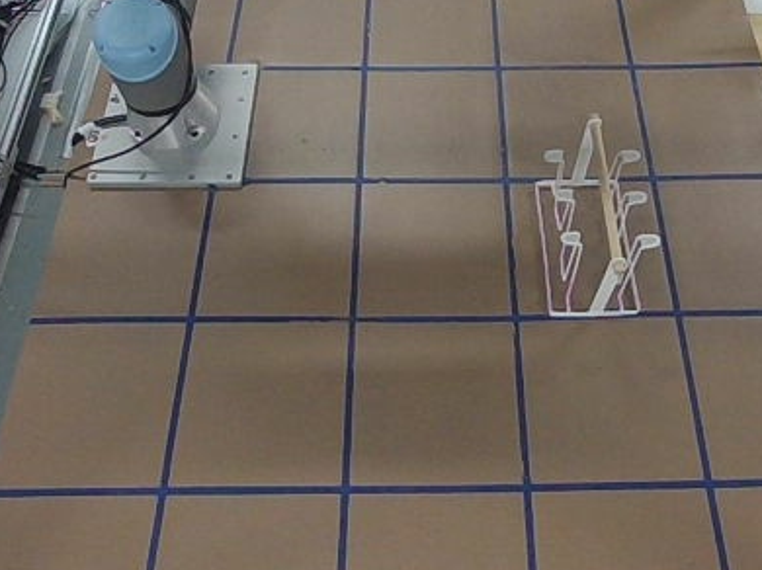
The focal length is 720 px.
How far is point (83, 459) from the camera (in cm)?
96.4
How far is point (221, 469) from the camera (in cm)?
95.9
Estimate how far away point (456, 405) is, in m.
0.999
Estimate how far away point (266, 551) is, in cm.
91.0
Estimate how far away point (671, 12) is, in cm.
135.8
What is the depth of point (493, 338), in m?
1.046
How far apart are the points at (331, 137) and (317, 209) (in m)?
0.143
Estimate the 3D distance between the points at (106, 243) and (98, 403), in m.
0.255
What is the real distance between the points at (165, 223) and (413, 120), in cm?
44.4
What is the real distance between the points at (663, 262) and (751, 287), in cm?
13.3
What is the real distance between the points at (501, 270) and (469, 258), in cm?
5.2
